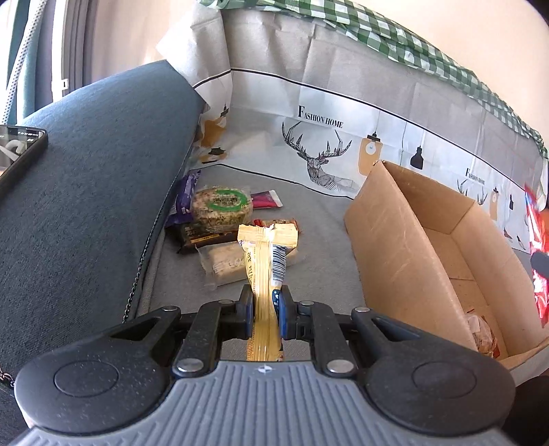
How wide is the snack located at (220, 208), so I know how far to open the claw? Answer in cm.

7.9

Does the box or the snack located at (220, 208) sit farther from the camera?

snack

